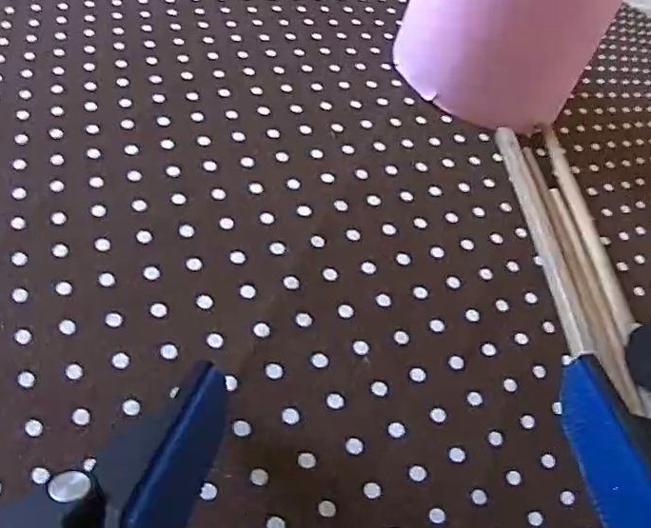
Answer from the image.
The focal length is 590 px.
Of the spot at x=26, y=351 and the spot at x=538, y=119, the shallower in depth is the spot at x=26, y=351.
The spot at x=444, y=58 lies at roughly 21.3cm from the camera.
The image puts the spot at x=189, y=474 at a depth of 9.4cm.
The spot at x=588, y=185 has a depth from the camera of 21.8cm.
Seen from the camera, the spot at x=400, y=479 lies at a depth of 13.2cm.
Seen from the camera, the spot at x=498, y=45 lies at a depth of 19.8cm.
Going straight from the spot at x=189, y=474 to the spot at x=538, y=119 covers 19.5cm.
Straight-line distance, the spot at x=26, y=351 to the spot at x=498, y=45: 18.4cm.
